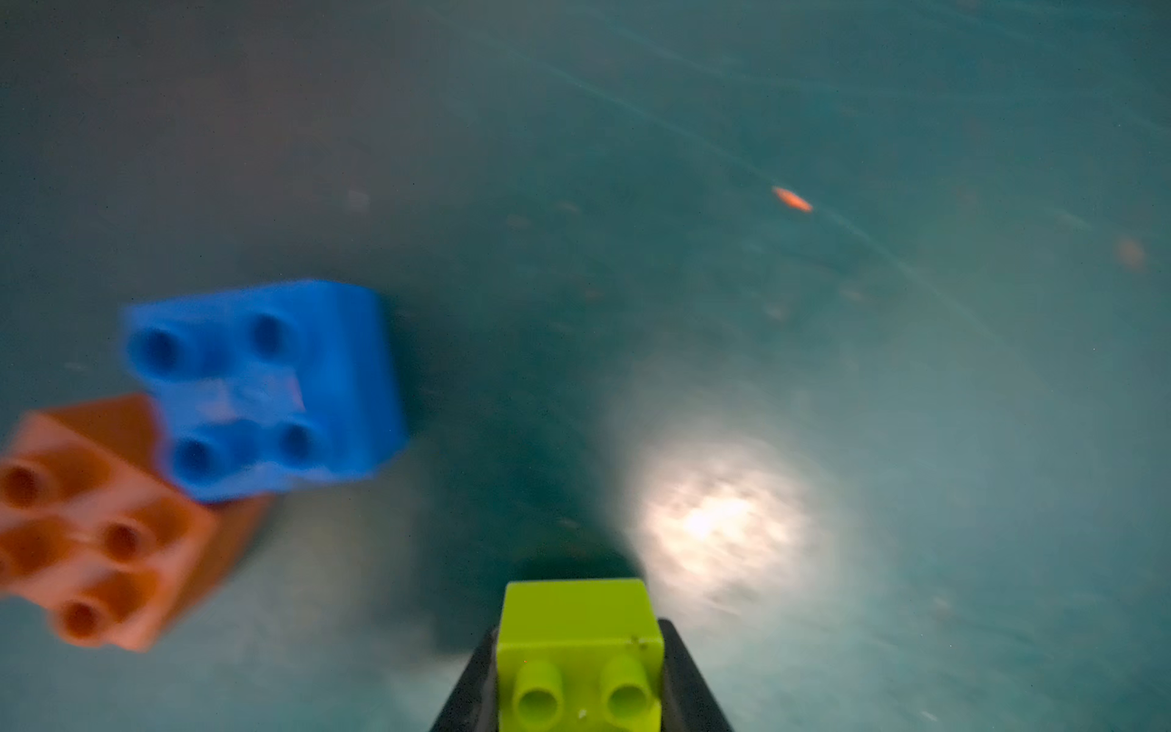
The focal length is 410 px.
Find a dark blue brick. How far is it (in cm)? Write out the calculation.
Pixel: (266, 387)
Edges: (248, 288), (281, 491)
Apparent size = sqrt((281 - 248)^2 + (491 - 288)^2) = 206 px
Physical size ≈ 3.3 cm
Depth = focal length * physical size / apparent size = 410 * 3.3 / 206 = 6.6 cm
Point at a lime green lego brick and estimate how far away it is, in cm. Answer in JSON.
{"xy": [580, 647], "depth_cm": 7.3}
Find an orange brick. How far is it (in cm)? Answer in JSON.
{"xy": [94, 525], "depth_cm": 6.8}
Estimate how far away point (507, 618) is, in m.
0.080
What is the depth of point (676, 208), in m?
0.083
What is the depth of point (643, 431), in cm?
9.2
